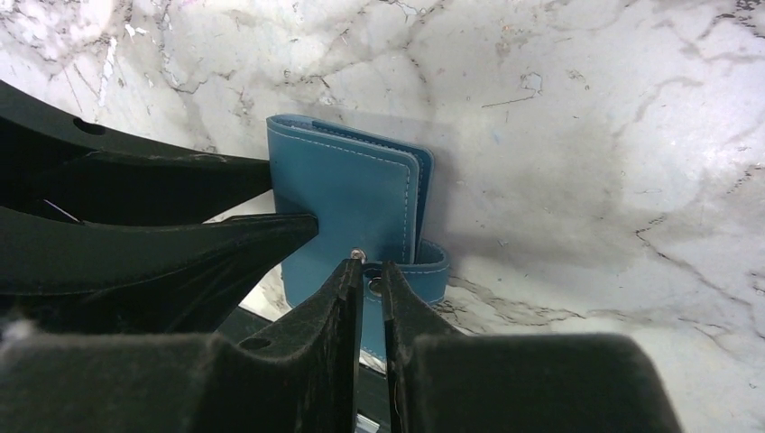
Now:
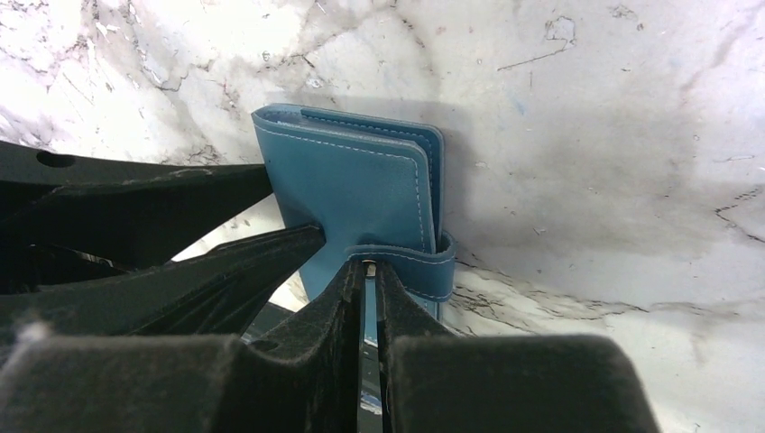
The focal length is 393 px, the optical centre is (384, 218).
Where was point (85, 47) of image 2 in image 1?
[107, 44]
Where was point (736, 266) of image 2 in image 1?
[650, 278]
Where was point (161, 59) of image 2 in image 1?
[183, 63]
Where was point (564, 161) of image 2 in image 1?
[526, 184]
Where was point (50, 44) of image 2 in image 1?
[69, 37]
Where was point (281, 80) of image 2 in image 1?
[297, 95]
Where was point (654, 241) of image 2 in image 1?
[591, 255]
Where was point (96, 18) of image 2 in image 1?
[126, 20]
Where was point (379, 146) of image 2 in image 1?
[380, 156]
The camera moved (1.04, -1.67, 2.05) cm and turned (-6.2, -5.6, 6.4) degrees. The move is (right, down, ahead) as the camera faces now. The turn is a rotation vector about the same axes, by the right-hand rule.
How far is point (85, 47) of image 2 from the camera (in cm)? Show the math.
Match in image 1: (107, 44)
Lens distortion: small
Corrected for the turn = (107, 44) rotated by (6.2, 5.6, -6.4) degrees = (130, 34)
Shift in x = 130 - 85 = 45 px
Pixels from centre = 130 - 384 = -254 px
Depth = (focal length · move right - pixels from centre · move ahead) / shift = (393 · 1.04 - (-254) · 2.05) / 45 = (408.72 - (-520.7)) / 45 = 929.42 / 45 = 20.7 cm
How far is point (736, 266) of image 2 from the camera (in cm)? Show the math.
Match in image 1: (650, 278)
Lens distortion: small
Corrected for the turn = (650, 278) rotated by (6.2, 5.6, -6.4) degrees = (711, 204)
Shift in y = 204 - 266 = -62 px
Pixels from centre = 204 - 218 = -14 px
Depth = (focal length · move down - pixels from centre · move ahead) / shift = (393 · (-1.67) - (-14) · 2.05) / (-62) = (-656.31 - (-28.7)) / (-62) = -627.61 / (-62) = 10.1 cm
